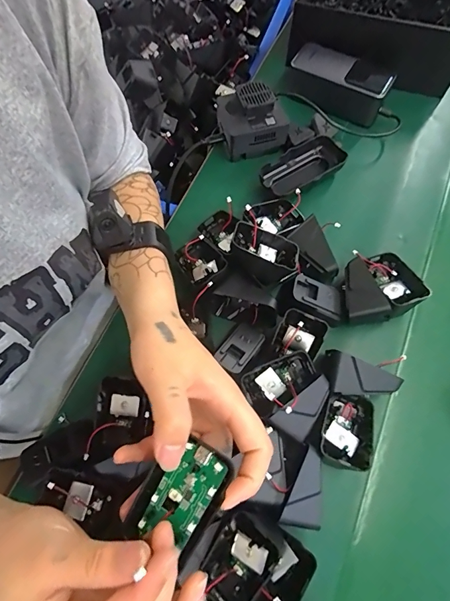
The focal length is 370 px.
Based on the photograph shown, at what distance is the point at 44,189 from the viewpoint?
22.5 cm

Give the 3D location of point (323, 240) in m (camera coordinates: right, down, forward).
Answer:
(0.103, -0.063, 0.395)

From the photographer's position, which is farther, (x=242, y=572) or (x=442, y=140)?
(x=442, y=140)

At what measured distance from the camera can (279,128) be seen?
0.467 metres

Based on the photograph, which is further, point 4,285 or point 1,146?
point 4,285

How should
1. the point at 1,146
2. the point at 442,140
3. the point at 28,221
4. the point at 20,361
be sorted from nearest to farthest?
the point at 1,146 → the point at 28,221 → the point at 20,361 → the point at 442,140

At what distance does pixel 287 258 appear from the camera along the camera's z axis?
15.19 inches

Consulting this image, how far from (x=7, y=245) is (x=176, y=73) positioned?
1.567 ft

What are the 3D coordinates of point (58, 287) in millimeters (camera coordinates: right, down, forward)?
(-119, -9, 264)

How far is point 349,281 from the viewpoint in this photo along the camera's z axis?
1.263ft

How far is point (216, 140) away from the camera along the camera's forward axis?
48.3 centimetres

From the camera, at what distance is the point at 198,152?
555 mm

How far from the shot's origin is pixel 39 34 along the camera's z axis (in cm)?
20.6

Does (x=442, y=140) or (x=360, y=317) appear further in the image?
(x=442, y=140)

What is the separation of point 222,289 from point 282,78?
0.393 metres

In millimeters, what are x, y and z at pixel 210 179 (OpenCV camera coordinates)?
(-19, -161, 497)

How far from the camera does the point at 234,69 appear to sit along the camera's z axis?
57.8 centimetres

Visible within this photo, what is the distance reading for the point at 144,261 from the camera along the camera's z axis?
30.2 cm

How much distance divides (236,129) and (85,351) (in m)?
0.317

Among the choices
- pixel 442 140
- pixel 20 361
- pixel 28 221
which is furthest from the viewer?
pixel 442 140

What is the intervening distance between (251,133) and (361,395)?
32.7 centimetres

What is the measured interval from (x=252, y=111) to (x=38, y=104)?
12.66 inches

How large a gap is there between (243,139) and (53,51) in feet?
0.910
